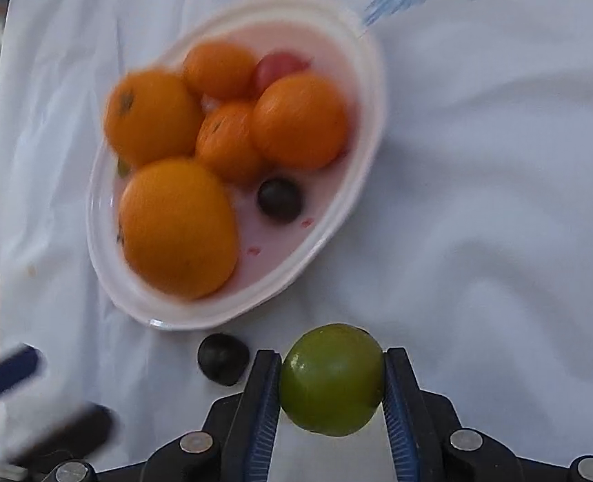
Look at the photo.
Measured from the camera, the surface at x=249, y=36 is 241 mm away.
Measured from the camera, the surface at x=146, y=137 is 224 mm away.
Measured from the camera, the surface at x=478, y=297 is 142 mm away.
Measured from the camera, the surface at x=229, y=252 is 188 mm away.
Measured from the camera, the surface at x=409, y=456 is 74 mm away.
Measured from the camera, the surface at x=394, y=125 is 180 mm away.
